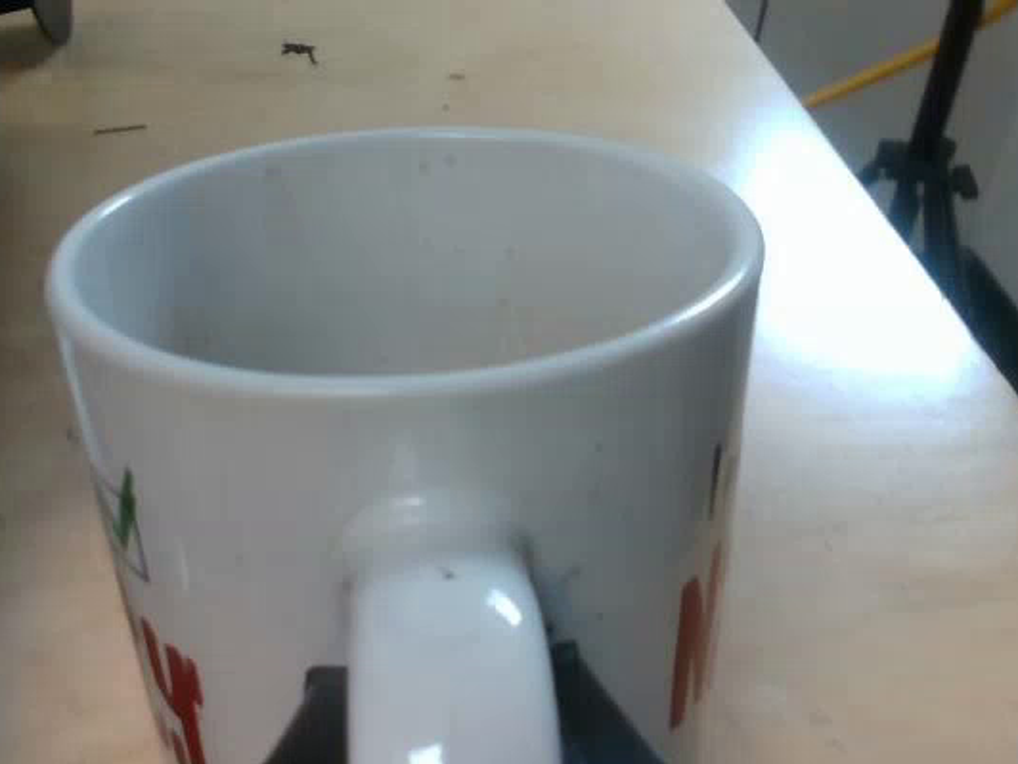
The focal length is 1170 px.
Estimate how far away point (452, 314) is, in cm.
18.7
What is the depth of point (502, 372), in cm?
11.8
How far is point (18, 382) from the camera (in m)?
0.302
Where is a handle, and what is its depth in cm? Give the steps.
Position in the image: (450, 694)
Endpoints: (348, 728), (557, 724)
Size in the image = √((557 - 348)² + (728 - 724)²) = 209 px
Physical size ≈ 1.6 cm
Depth = focal length · physical size / size in the image = 1170 · 1.6 / 209 = 9.0 cm
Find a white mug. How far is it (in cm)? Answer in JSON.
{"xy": [408, 383], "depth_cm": 11.6}
